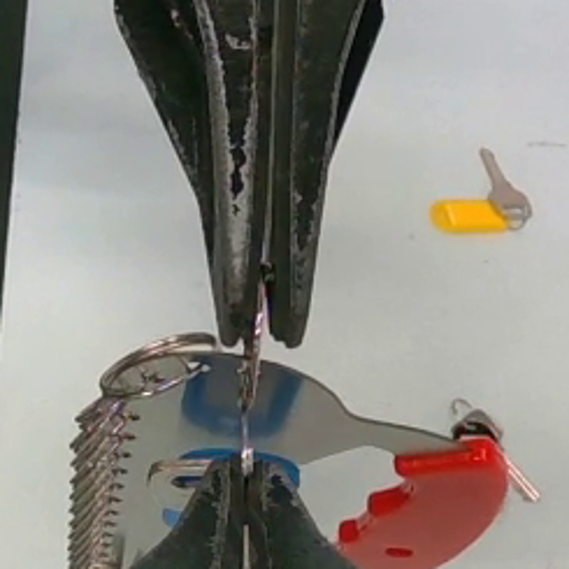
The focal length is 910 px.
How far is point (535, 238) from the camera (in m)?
0.513
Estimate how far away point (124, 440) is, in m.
0.175
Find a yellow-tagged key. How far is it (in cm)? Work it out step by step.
Pixel: (467, 214)
Opposite edges: (433, 217), (505, 217)
Size in the image = 505 − 433 = 72 px
True size ≈ 4.2 cm
Depth = focal length × true size ÷ size in the image = 910 × 4.2 ÷ 72 = 53.1 cm
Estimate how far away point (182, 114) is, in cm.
15.2
